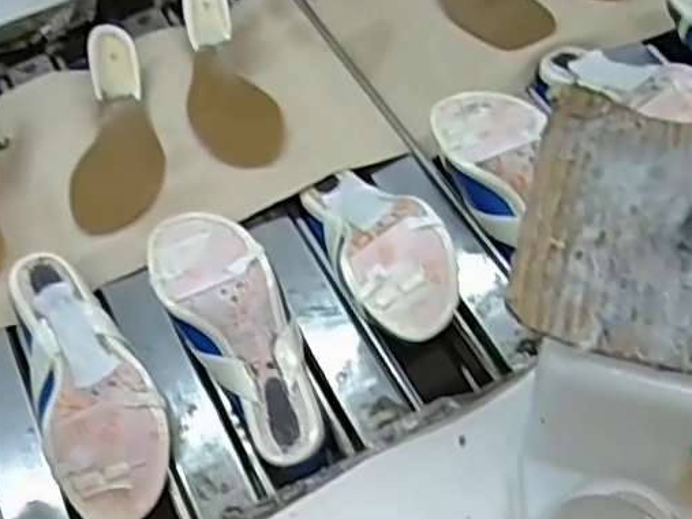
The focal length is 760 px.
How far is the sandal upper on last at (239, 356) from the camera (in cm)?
59.9
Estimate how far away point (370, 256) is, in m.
0.597
